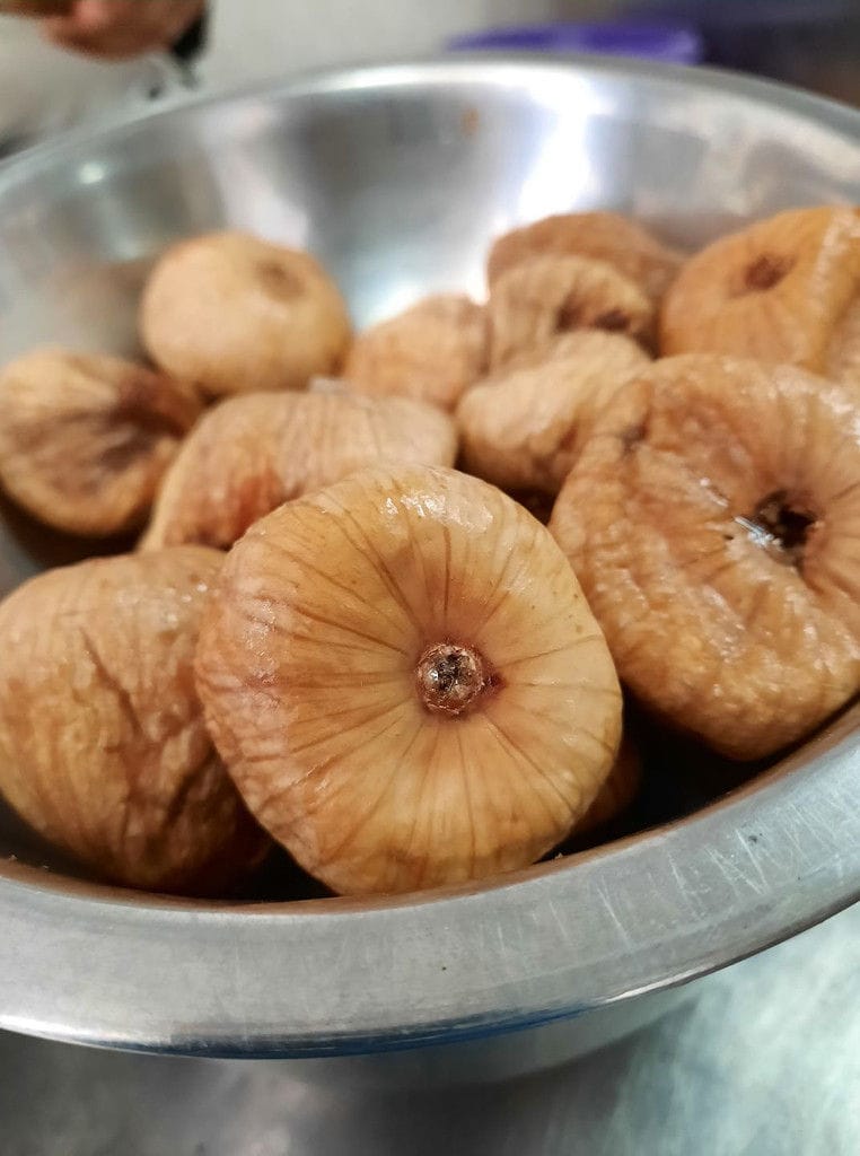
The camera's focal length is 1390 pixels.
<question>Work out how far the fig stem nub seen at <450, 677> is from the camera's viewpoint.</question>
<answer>In this image, the depth of the fig stem nub seen at <450, 677> is roughly 0.154 metres.</answer>
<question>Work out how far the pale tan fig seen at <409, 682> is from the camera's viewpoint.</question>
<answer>In this image, the depth of the pale tan fig seen at <409, 682> is roughly 0.156 metres.</answer>
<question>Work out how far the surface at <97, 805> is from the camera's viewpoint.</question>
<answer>In this image, the depth of the surface at <97, 805> is roughly 0.172 metres.</answer>
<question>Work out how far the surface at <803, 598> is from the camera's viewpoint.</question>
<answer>In this image, the depth of the surface at <803, 598> is roughly 0.166 metres.</answer>
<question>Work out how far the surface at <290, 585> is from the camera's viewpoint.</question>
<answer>In this image, the depth of the surface at <290, 585> is roughly 0.152 metres.</answer>
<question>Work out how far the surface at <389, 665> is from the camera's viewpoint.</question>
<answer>In this image, the depth of the surface at <389, 665> is roughly 0.156 metres.</answer>
